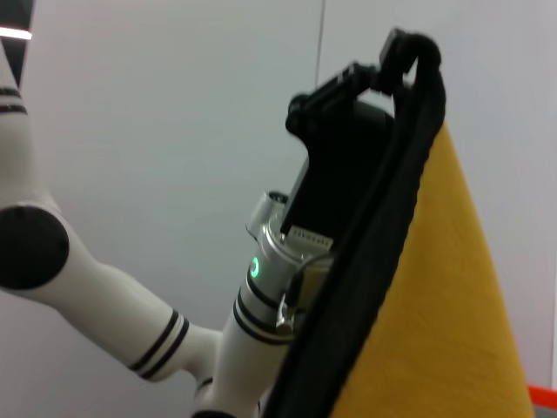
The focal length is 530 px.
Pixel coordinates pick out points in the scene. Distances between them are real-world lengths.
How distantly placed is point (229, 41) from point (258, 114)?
115 mm

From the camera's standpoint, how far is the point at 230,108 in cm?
76.2

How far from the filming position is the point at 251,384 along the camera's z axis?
1.548 feet

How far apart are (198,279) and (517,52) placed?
62.2cm

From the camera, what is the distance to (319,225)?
383mm

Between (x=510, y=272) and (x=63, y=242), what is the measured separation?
650 millimetres

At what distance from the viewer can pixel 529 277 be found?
0.82 meters

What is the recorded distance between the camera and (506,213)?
2.698ft

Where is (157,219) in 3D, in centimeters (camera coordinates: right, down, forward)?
(-17.4, 1.2, 72.3)

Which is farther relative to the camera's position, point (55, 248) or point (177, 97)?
point (177, 97)

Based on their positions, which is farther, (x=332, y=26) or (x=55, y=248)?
(x=332, y=26)

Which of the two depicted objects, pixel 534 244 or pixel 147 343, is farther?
pixel 534 244

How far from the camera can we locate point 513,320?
0.80m

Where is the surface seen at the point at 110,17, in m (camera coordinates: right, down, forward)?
(-0.243, -0.271, 0.747)

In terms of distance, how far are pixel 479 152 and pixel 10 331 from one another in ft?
2.33

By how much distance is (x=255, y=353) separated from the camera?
45.3 centimetres

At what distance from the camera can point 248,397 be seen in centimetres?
48.0

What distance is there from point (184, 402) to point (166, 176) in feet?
1.00

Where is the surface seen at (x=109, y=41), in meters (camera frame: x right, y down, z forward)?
(-0.244, -0.236, 0.742)

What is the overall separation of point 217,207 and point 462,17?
19.62 inches

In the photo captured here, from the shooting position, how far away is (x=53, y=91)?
719 mm
